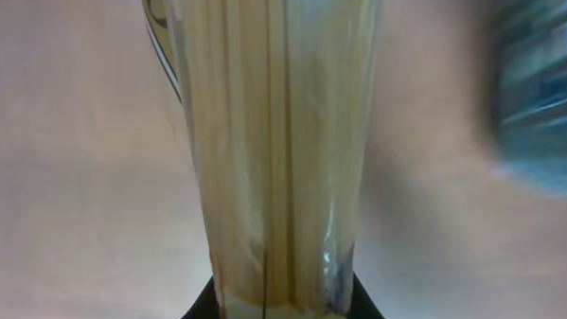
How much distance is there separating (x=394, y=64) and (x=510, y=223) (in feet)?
0.796

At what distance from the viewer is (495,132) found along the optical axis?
0.378 metres

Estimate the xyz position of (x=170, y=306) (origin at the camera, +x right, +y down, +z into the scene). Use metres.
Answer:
(-0.138, 0.180, 0.375)

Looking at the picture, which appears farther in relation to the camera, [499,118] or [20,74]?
[20,74]

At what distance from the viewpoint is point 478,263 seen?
0.364 m

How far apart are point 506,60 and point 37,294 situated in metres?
0.653

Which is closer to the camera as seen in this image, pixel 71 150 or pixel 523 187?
pixel 523 187

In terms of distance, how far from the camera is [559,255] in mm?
360

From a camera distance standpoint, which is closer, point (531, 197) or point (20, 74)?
point (531, 197)

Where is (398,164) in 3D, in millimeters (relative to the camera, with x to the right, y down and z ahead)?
(144, 6, 380)

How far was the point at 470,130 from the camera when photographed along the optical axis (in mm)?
380

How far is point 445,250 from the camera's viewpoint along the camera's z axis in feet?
1.204

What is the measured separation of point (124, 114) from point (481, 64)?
466 millimetres

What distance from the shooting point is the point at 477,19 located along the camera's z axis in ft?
1.292

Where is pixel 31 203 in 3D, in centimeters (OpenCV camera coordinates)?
(-32.3, 5.7, 39.5)

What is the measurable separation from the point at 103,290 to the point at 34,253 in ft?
0.333

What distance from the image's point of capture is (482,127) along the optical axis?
1.246ft

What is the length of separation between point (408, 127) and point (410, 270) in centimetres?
17.5

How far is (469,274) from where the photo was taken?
363 mm

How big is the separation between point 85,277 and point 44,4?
37.2 centimetres

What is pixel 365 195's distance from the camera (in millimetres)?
378
